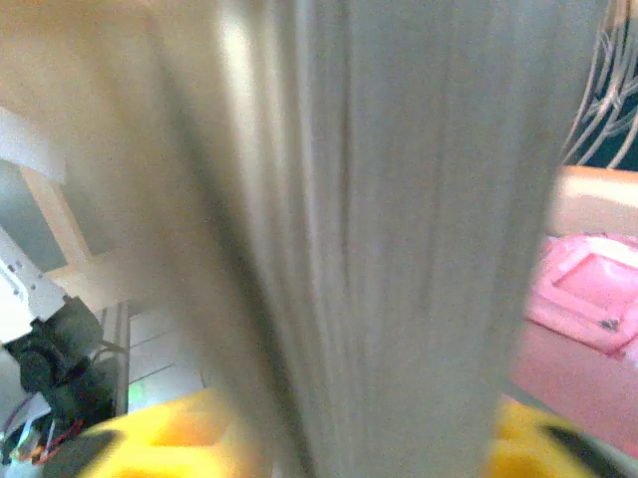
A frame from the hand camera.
Of the pink bag at <588, 299> and the blurred pages at <399, 249>, the lower depth value goes to the blurred pages.
Seen from the camera, the surface at <109, 392> lies at a depth of 522 millimetres.
The surface at <443, 426> has a depth from the camera of 62 millimetres.
